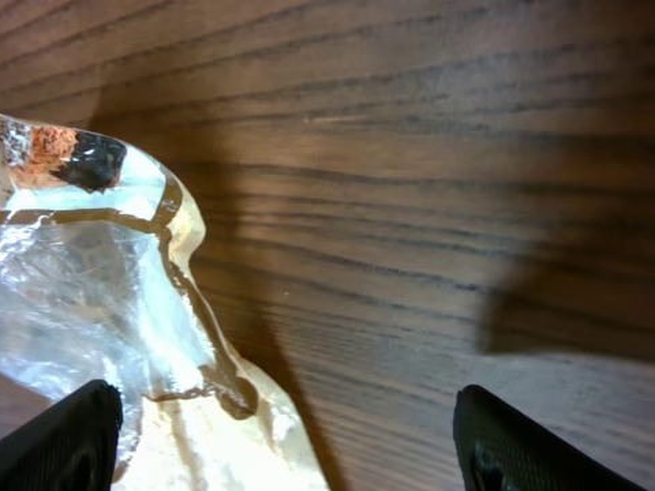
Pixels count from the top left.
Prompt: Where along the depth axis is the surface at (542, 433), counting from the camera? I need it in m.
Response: Around 0.072 m

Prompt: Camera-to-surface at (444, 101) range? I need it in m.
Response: Around 0.088 m

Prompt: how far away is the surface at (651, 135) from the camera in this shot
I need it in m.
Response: Around 0.077 m

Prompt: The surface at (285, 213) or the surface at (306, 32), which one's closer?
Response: The surface at (306, 32)

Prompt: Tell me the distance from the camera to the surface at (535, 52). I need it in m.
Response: Around 0.078 m

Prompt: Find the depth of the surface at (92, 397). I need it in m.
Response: Around 0.080 m

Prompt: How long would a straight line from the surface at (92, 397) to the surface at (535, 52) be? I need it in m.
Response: Around 0.101 m

